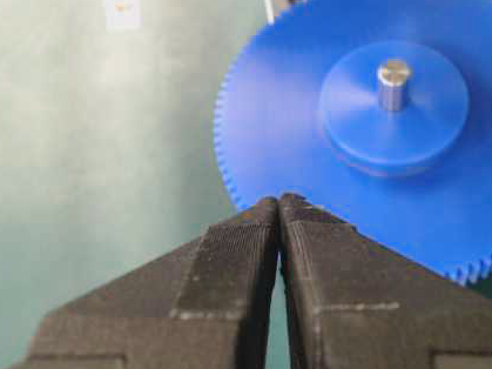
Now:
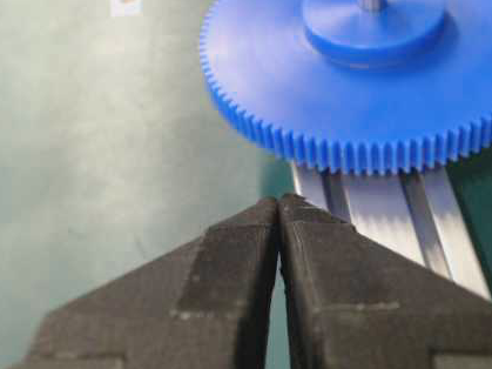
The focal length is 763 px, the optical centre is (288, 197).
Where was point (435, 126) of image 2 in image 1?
[454, 258]
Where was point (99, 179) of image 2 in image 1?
[112, 247]
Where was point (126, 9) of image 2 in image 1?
[123, 21]
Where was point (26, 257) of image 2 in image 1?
hidden
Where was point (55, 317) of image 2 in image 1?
on the gripper
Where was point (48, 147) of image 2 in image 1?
[57, 204]
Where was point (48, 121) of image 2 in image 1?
[54, 170]
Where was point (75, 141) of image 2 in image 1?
[84, 197]
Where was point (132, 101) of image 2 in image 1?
[138, 147]
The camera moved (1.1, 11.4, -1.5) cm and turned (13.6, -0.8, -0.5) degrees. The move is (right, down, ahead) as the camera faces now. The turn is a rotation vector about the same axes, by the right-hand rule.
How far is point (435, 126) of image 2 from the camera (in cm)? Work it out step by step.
Same point in image 1: (454, 258)
Lens distortion: small
Without the rotation = (454, 258) rotated by (-13.6, 0.8, 0.5) degrees = (472, 450)
Shift in y = 450 - 126 = 324 px
Pixels from centre = 450 - 197 = 253 px
Depth = (focal length * move down - pixels from centre * move ahead) / shift = (763 * 11.4 - 253 * (-1.5)) / 324 = (8698.2 - (-379.5)) / 324 = 9077.7 / 324 = 28.0 cm
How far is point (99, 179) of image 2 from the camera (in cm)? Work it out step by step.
Same point in image 1: (112, 247)
Lens distortion: small
Without the rotation = (112, 247) rotated by (-13.6, 0.8, 0.5) degrees = (114, 433)
Shift in y = 433 - 179 = 254 px
Pixels from centre = 433 - 197 = 236 px
Depth = (focal length * move down - pixels from centre * move ahead) / shift = (763 * 11.4 - 236 * (-1.5)) / 254 = (8698.2 - (-354)) / 254 = 9052.2 / 254 = 35.6 cm
